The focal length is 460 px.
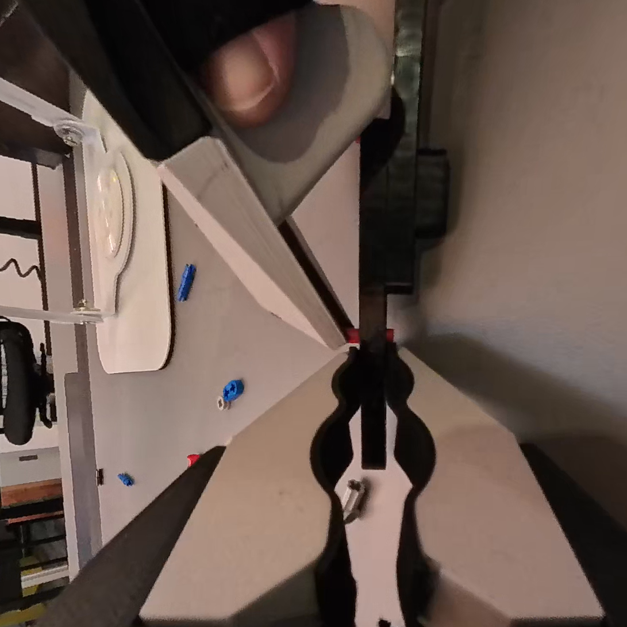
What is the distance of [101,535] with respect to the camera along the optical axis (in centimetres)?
45.8

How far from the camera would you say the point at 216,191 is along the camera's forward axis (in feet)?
0.369

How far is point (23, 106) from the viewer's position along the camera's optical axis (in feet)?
1.255

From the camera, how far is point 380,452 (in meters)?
0.137

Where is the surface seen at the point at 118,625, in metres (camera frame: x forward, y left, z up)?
(0.059, 0.026, -0.042)

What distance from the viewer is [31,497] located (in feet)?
7.631

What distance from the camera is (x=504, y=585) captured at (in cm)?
5.7

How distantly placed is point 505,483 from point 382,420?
0.205 ft

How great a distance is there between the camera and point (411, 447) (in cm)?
9.7

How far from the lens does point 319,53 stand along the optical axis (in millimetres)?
117

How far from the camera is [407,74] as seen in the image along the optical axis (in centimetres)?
13.4

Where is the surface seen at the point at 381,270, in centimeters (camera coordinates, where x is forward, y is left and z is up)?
(13.7, -2.1, 1.1)

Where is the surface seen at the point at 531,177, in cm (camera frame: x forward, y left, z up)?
(11.8, -5.6, 3.2)
